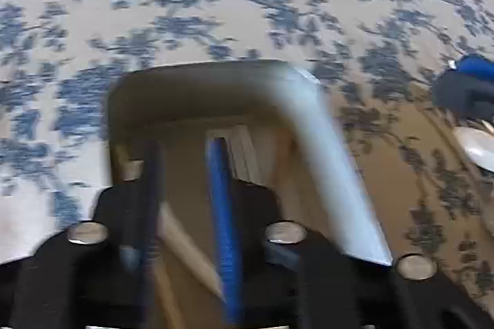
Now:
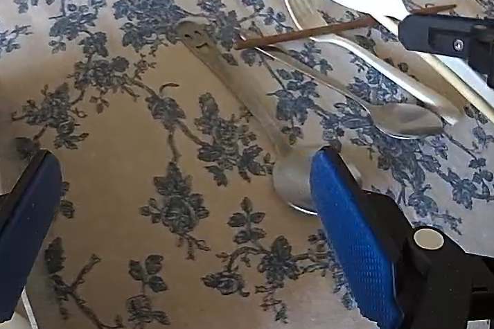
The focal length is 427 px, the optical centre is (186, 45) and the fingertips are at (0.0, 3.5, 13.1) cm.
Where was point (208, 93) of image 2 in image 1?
[438, 148]
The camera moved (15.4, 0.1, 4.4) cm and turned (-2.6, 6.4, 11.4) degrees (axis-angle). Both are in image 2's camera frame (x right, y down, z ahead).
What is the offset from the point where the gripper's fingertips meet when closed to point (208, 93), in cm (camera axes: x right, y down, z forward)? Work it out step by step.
Match in image 1: (438, 148)
Lens distortion: too large to triangulate
Depth by eye ≈ 25.0 cm
Right of the camera = (x - centre x) × depth / focal length = (208 - 186) × 25.0 / 427 = 1.3 cm
Down from the camera = (y - centre y) × depth / focal length = (93 - 45) × 25.0 / 427 = 2.8 cm
Offset = (right, down, depth) - fingertips = (1.3, 2.8, 25.0) - (0.0, 3.5, 13.1) = (1.3, -0.7, 11.9) cm
Would the fingertips close on that exact spot? no
